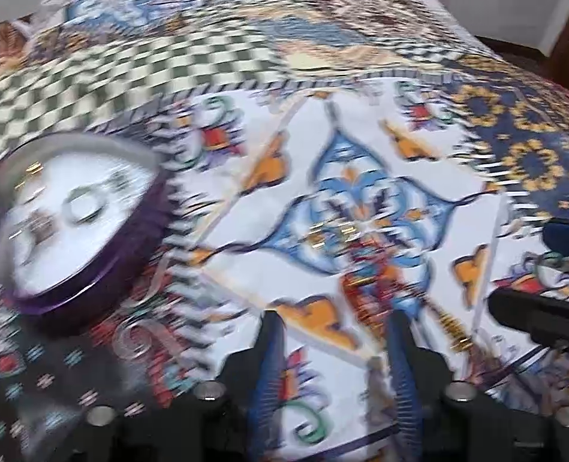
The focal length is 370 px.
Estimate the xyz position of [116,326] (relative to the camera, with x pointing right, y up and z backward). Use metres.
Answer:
(-0.077, -0.042, -0.151)

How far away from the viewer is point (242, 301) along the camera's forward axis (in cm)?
16.3

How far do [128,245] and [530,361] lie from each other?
7.59 inches

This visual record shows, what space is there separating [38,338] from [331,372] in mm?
137

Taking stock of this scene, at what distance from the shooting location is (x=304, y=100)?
0.213 m

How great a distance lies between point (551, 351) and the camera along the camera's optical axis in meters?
0.138

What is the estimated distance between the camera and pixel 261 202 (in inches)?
7.67

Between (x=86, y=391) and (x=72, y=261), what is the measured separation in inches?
2.17

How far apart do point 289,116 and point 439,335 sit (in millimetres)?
144

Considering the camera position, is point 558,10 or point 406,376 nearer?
point 406,376

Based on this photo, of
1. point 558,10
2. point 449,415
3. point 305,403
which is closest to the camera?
point 449,415

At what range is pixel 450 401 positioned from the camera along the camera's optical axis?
6.8 centimetres

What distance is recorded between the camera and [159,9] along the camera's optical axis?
1.467ft

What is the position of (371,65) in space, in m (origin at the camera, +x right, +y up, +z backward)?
(0.062, 0.125, -0.251)

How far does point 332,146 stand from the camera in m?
0.207

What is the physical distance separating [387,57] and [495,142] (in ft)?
0.379

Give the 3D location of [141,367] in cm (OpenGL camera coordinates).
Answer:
(-6.2, -5.7, -14.1)

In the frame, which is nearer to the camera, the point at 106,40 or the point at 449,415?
the point at 449,415

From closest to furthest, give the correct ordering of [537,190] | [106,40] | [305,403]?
[305,403], [537,190], [106,40]

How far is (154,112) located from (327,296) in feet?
0.489

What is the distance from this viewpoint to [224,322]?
0.157 meters

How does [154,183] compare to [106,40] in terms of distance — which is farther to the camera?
[106,40]

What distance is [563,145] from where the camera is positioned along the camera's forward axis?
0.642ft
